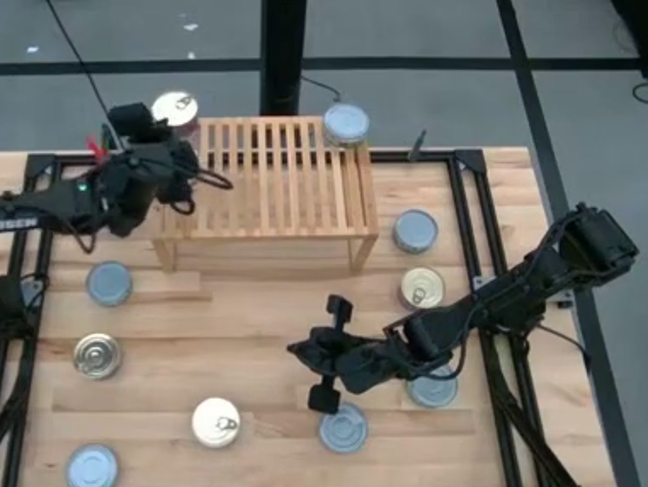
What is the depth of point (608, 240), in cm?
66.7
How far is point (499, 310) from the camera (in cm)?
69.9
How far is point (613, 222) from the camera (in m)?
0.678
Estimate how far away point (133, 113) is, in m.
0.771
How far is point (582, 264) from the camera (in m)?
0.706
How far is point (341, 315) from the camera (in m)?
0.867
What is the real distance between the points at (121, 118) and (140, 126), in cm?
2.9
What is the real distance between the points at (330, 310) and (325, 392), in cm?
12.7
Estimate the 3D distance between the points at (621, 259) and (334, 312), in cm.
39.1
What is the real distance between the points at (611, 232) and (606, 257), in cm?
3.3
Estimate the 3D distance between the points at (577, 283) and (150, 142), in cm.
61.6
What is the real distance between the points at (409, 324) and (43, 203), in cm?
52.8
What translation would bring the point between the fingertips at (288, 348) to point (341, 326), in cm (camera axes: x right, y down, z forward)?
8.2, -4.5, -4.5
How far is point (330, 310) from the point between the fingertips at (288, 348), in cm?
11.1
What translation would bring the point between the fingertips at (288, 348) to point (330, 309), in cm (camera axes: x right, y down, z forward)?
6.4, -7.4, -5.4
